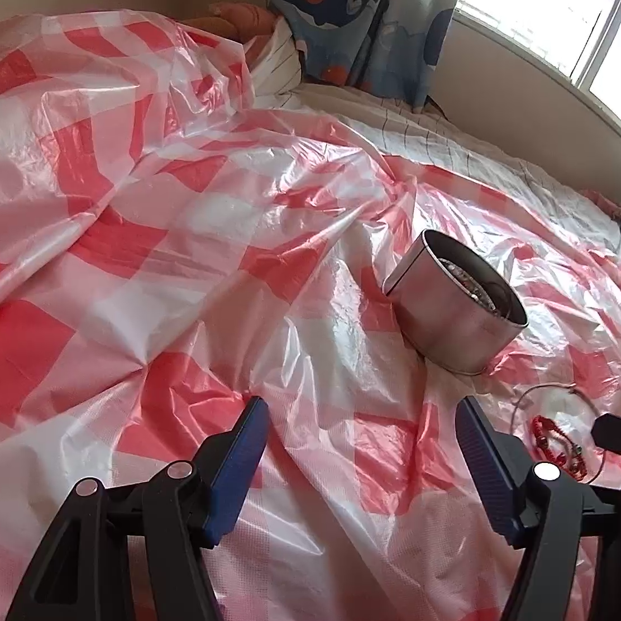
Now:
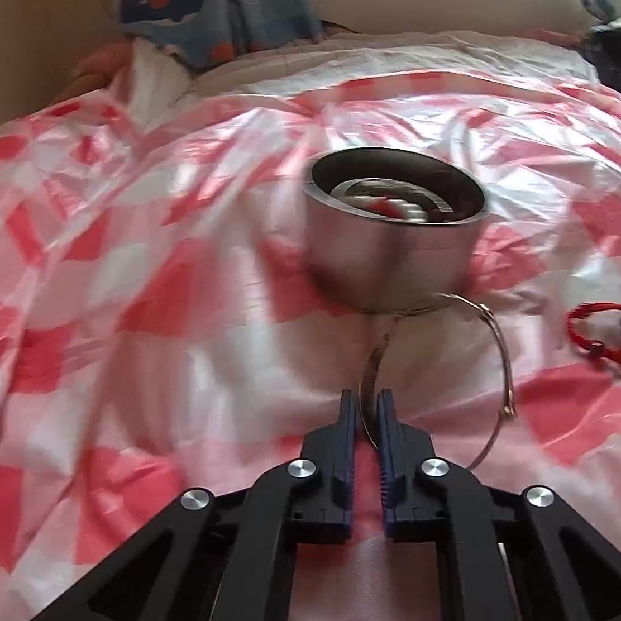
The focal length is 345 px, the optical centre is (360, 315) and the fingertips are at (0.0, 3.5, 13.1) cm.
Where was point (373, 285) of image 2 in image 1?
[433, 337]
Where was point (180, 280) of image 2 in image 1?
[305, 261]
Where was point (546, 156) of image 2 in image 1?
[562, 304]
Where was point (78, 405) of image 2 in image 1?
[161, 305]
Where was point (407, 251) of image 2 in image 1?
[469, 327]
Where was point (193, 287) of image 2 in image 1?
[311, 273]
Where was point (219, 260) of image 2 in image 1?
[329, 262]
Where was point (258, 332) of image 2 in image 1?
[351, 331]
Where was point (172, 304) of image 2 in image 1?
[294, 276]
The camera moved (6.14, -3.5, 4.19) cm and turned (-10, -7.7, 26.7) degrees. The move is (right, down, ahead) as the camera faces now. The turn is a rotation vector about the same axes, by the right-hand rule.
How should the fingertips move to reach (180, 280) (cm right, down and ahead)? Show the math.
Same point in image 1: (305, 261)
Lens distortion: too large to triangulate
Estimated depth ≈ 14.9 cm
Right of the camera ≈ -8.7 cm
Down from the camera ≈ -1.7 cm
From the fingertips = (right, down, depth) − fingertips = (-8.7, -1.7, 14.9) − (0.0, 3.5, 13.1) = (-8.7, -5.2, 1.8) cm
Between the fingers? no
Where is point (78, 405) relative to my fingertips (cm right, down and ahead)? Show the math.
Same point in image 1: (161, 305)
Lens distortion: too large to triangulate
Estimated depth ≈ 12.4 cm
Right of the camera ≈ -14.0 cm
Down from the camera ≈ 4.5 cm
From the fingertips = (right, down, depth) − fingertips = (-14.0, 4.5, 12.4) − (0.0, 3.5, 13.1) = (-14.0, 1.0, -0.7) cm
Between the fingers? no
